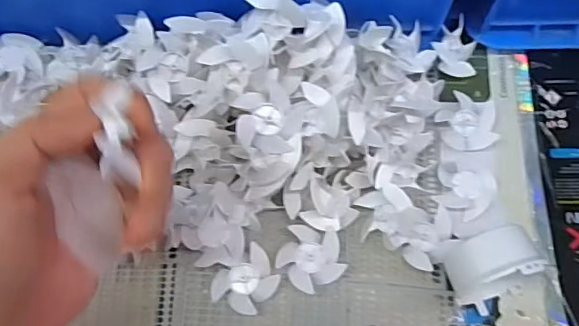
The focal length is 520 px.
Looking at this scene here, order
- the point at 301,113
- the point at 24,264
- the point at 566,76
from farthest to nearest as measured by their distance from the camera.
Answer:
the point at 566,76 > the point at 301,113 > the point at 24,264

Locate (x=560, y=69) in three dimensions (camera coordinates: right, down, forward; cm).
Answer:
(18.4, -6.3, 35.3)

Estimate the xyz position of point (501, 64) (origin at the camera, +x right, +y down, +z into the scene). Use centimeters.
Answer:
(14.6, -6.8, 35.8)

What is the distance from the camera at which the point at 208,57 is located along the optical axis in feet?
0.952

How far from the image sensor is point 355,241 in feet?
1.062

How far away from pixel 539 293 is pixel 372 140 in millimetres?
134

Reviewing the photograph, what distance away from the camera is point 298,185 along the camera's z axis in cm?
30.7

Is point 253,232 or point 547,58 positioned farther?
point 547,58

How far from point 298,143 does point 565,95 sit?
19.1cm

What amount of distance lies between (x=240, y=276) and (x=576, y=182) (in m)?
0.220

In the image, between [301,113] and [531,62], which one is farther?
[531,62]

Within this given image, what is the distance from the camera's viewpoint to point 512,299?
30.7cm

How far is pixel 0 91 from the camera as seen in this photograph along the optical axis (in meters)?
0.328

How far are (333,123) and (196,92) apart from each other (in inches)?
3.52

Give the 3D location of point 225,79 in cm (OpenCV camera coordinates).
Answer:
(-3.7, -4.8, 29.9)

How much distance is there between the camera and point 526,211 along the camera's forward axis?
326 mm

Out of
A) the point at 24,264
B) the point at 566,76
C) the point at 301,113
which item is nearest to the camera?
the point at 24,264

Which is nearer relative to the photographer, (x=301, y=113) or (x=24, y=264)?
(x=24, y=264)

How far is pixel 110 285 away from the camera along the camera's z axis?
317 millimetres

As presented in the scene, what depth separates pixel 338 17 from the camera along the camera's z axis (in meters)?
0.305

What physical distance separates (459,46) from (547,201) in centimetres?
11.6

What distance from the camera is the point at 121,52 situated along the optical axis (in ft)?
1.102

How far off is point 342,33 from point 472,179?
0.121 meters
